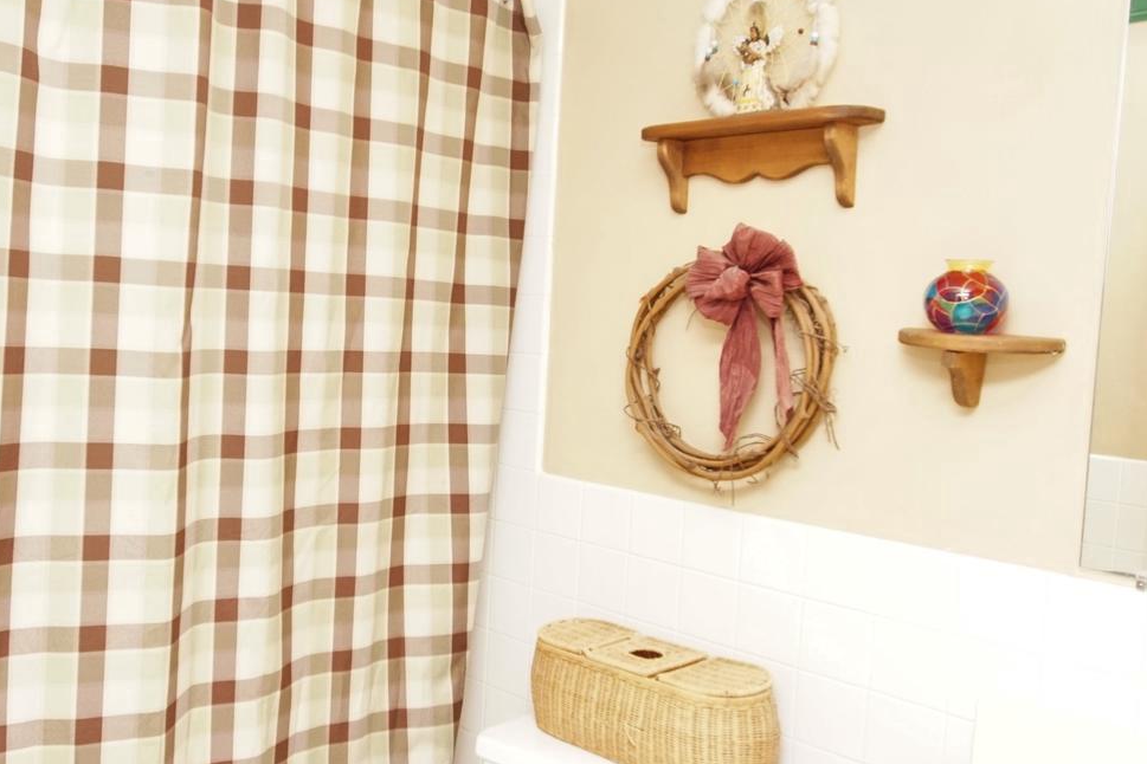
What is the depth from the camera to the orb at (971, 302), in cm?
132.1
